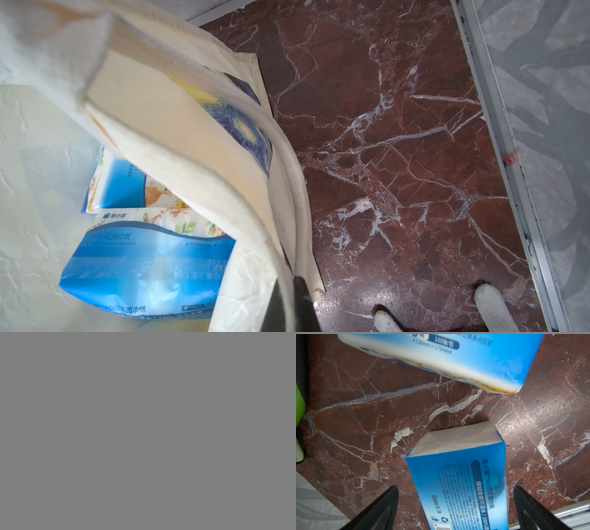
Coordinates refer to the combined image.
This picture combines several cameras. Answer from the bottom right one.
Straight-line distance, gripper fingertips to the tissue pack near (458, 475)? Tell me briefly. Answer: About 1.2 centimetres.
